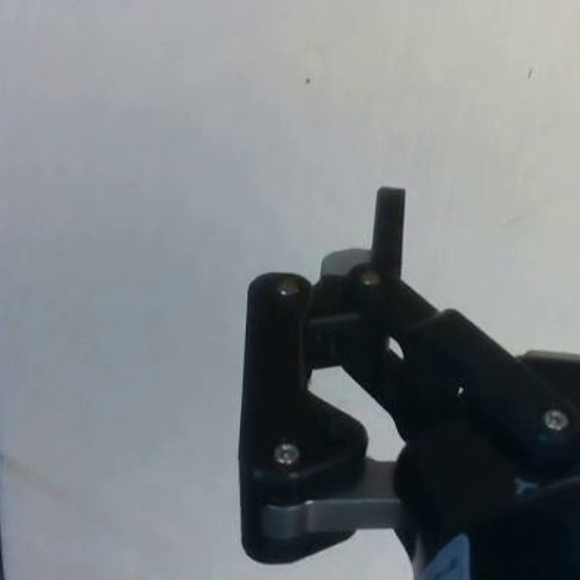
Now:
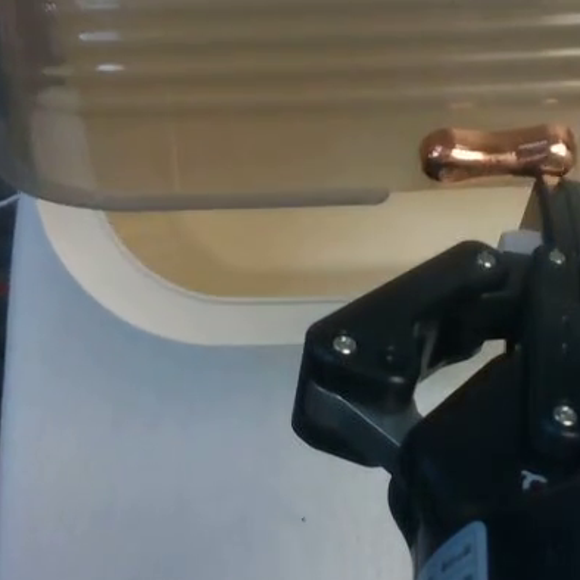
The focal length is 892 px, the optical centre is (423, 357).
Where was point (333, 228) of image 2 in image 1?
out of view
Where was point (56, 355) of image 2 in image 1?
out of view
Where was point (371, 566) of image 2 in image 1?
[380, 142]
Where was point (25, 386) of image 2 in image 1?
out of view
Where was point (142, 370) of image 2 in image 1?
out of view
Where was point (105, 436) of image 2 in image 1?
out of view
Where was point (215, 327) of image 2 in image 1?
out of view
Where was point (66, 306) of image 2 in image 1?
out of view
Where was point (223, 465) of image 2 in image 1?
[210, 15]
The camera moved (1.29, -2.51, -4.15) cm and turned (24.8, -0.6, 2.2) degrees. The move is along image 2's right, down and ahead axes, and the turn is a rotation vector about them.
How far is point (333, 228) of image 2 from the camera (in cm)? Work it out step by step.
Same point in image 1: out of view, so can't triangulate
Depth ≈ 50.0 cm
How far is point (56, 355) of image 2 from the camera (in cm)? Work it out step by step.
Same point in image 1: out of view, so can't triangulate
Depth ≈ 51.4 cm
